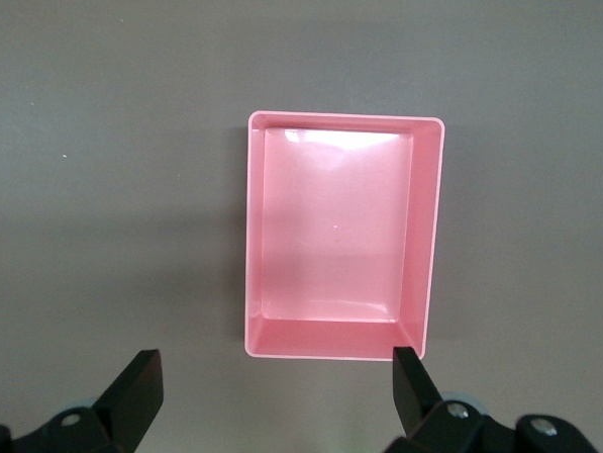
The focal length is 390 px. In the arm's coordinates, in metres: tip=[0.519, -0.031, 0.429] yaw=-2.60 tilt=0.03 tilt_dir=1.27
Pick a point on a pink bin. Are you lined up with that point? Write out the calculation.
Pink bin: at (342, 185)
Spot straight below the gripper: (299, 213)
Gap right in the picture ≈ 0.066 m
Gap up in the picture ≈ 0.041 m
Picture right, in the arm's axes = (cos(yaw), sin(yaw)) = (cos(-2.60), sin(-2.60)) = (-0.857, -0.516)
Picture up, in the arm's axes = (-sin(yaw), cos(yaw)) = (0.516, -0.857)
Move = gap right × picture right + gap up × picture up = 0.066 × (-0.857, -0.516) + 0.041 × (0.516, -0.857) = (-0.035, -0.069) m
New position = tip + move = (0.519, -0.031) + (-0.035, -0.069) = (0.484, -0.100) m
Distance to move = √((-0.035)² + (-0.069)²) = 0.077 m
Lined up (within 0.02 m)? 0.077 ≥ 0.02, so no
